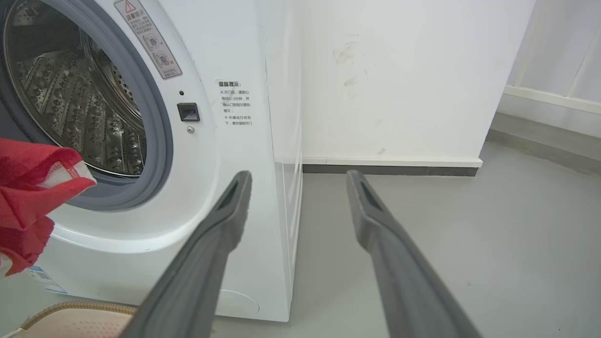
Which is the far one, the spot at pixel (172, 39) or the spot at pixel (159, 150)?
Answer: spot at pixel (159, 150)
Which is the far one, the spot at pixel (100, 36) or the spot at pixel (335, 9)?
Answer: spot at pixel (335, 9)
Which is the far one, the spot at pixel (198, 278) or the spot at pixel (386, 42)?
Answer: spot at pixel (386, 42)
Check whether the distance from the camera to the spot at pixel (30, 68) exceeds 80cm. Reply YES or NO.
Answer: NO.
